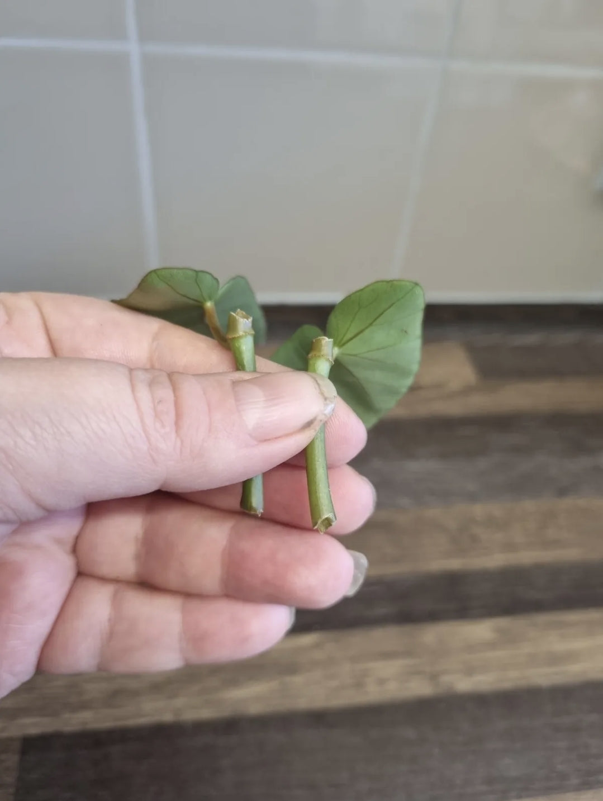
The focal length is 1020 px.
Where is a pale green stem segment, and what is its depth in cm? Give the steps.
Position in the image: (248, 365)
Edge pixels: (238, 309), (255, 514)
Span in the image = √((255 - 238)² + (514 - 309)²) = 206 px
True span ≈ 3.7 cm
Depth = focal length × true span / span in the image = 1020 × 3.7 / 206 = 18.3 cm
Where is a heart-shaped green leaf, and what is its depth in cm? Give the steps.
Position in the image: (368, 346)
Edge pixels: (336, 386), (418, 285)
Span in the image = √((418 - 336)² + (386 - 285)²) = 130 px
True span ≈ 2.4 cm
Depth = focal length × true span / span in the image = 1020 × 2.4 / 130 = 18.8 cm
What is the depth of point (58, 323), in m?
0.207
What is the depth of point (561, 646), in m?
0.231
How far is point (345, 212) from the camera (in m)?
0.265
